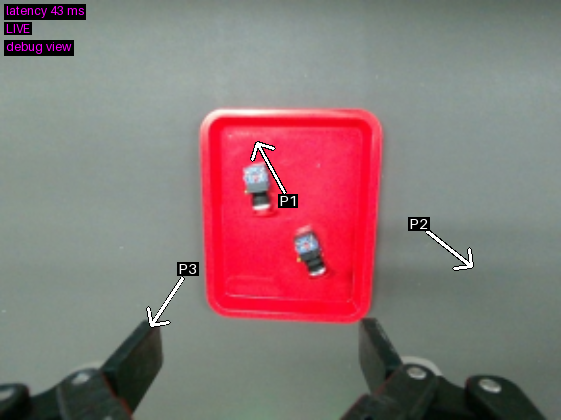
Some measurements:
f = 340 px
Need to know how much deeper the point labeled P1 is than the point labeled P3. 38.1 centimeters.
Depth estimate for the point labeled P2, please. 53.5 centimeters.
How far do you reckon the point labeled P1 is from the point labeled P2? 38.8 centimeters.
